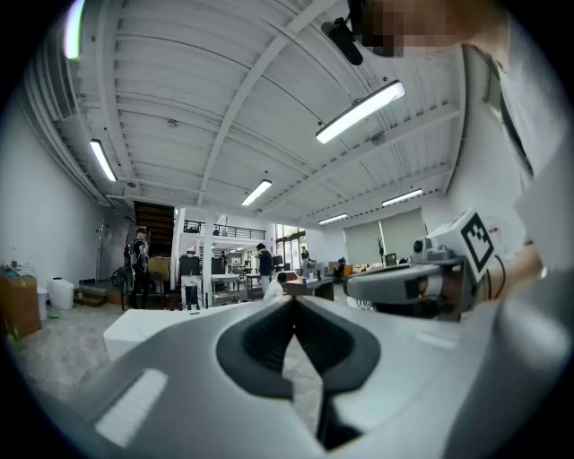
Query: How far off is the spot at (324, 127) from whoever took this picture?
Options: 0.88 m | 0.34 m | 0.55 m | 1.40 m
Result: 1.40 m
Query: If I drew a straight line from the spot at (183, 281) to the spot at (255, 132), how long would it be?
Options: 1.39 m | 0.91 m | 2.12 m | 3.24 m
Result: 3.24 m
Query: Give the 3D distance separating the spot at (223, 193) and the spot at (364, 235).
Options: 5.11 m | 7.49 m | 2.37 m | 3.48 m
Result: 5.11 m
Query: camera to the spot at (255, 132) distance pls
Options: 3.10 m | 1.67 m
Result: 1.67 m
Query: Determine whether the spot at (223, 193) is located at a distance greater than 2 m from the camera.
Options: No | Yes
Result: Yes
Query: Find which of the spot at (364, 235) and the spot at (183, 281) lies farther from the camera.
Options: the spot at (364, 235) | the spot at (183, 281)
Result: the spot at (364, 235)
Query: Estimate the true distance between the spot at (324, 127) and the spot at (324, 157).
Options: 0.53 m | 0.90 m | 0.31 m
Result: 0.90 m
